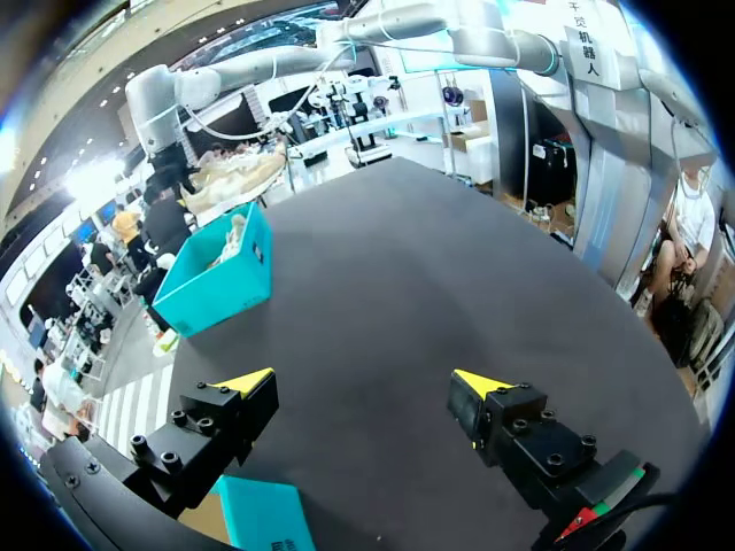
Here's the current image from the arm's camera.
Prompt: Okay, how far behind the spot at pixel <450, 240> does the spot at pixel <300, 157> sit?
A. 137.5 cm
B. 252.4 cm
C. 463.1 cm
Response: A

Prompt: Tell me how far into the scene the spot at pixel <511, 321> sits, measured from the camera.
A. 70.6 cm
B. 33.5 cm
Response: B

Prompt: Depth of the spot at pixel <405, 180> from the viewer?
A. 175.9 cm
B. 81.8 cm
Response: B

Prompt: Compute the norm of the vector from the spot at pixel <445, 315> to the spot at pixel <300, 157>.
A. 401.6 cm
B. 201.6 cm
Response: B

